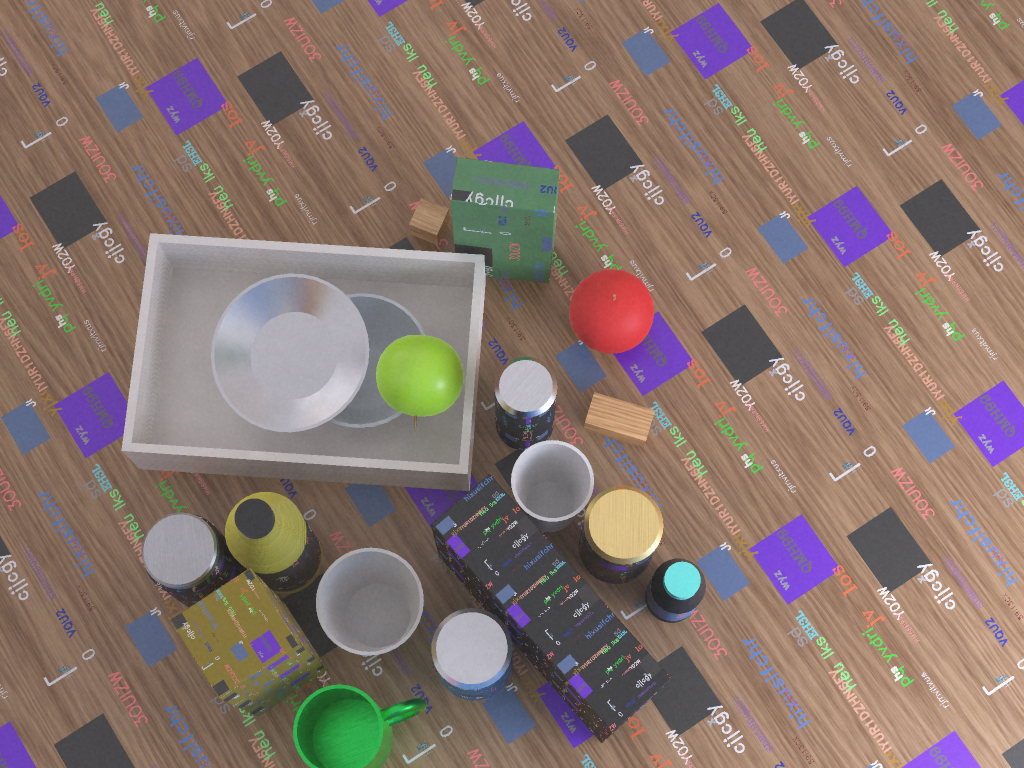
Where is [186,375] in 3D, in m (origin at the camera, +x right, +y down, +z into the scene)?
(-0.299, -0.008, 1.552)

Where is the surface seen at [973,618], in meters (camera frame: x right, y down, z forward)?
(0.409, 0.208, 1.497)

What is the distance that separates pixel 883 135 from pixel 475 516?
22.78 inches

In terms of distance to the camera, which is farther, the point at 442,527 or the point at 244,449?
the point at 244,449

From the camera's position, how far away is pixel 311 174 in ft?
5.270

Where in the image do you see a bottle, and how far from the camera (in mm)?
(274, 542), 1347 mm

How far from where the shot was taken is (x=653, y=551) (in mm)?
1395

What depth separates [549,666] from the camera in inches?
53.68

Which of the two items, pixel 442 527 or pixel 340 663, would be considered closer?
pixel 442 527

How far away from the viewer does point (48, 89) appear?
162.9cm

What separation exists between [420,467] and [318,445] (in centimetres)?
12.6

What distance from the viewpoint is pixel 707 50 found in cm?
164.0

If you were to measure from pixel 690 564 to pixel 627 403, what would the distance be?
18.2cm

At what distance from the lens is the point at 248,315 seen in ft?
4.929

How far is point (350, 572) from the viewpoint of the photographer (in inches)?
57.06

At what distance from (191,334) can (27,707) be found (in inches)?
14.28

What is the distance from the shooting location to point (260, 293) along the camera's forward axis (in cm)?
149.9

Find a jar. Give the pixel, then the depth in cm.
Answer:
[188, 557], 137.1 cm

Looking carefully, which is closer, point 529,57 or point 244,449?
point 244,449
